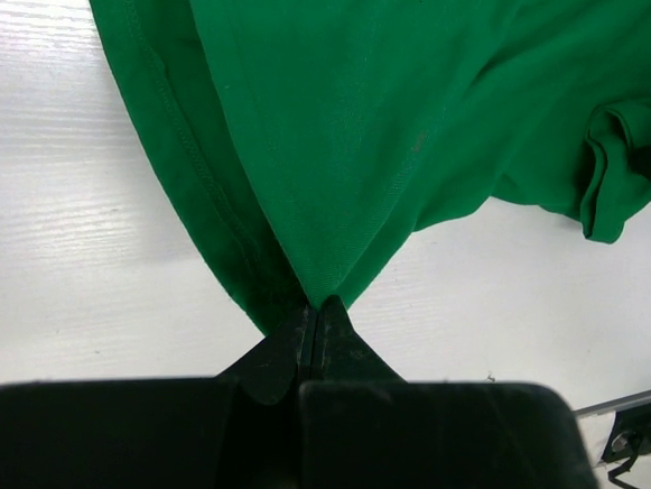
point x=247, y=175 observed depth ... 0.240 meters.
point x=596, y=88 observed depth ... 0.306 meters.
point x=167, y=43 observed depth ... 0.218 meters.
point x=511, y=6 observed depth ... 0.255 meters.
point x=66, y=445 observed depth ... 0.032 meters.
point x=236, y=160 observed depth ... 0.241 meters.
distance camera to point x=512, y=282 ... 0.351 meters.
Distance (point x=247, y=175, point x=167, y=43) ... 0.075 meters.
